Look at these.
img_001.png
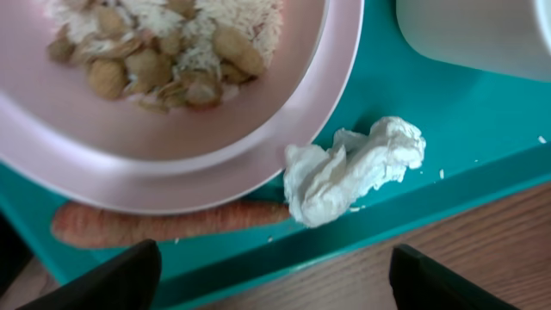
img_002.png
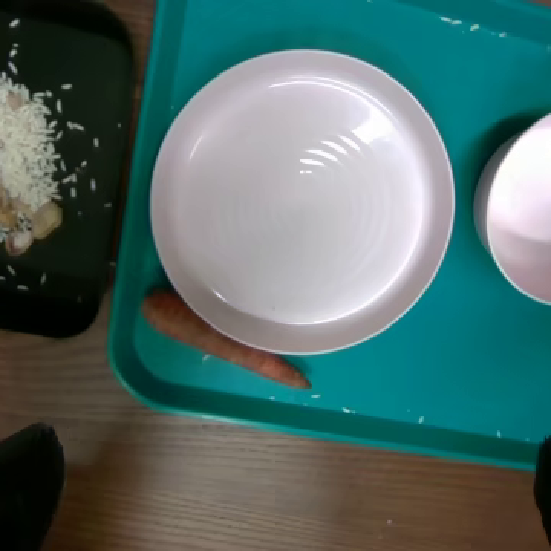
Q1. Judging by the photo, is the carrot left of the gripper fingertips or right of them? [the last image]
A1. left

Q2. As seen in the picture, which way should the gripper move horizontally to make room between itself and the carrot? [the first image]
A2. right

